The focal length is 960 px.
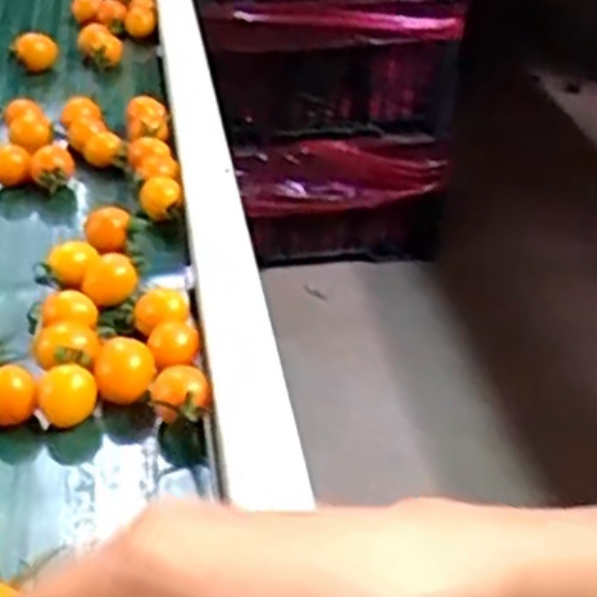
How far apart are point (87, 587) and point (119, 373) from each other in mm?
242

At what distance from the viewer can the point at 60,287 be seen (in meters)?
0.56

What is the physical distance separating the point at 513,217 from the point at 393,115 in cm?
24.5

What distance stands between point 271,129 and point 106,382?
90.3 centimetres

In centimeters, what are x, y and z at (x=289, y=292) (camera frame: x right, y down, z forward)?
(-1.4, -0.9, 140.1)

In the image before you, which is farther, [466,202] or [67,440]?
[466,202]

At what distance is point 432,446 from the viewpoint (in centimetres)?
116.3

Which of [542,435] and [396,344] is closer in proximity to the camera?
[542,435]

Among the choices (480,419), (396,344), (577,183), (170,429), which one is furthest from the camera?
(577,183)

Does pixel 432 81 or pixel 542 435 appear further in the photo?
pixel 432 81

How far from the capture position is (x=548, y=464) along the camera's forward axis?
1174 millimetres

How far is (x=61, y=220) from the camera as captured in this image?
0.68 metres

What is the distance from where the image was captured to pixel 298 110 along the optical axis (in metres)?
1.34

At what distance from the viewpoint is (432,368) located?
127.0cm

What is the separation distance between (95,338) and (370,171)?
0.94m

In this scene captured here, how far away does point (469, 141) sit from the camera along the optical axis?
4.734ft

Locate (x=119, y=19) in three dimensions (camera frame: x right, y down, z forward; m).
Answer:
(-0.176, -0.276, 0.927)

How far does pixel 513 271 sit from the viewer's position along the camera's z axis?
1.46 meters

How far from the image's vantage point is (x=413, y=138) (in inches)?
55.22

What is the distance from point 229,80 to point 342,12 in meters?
0.18

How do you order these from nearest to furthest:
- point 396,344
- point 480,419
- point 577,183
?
1. point 480,419
2. point 396,344
3. point 577,183

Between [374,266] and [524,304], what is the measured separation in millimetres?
231

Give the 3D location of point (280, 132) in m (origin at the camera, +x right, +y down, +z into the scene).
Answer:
(-0.026, -0.237, 1.359)
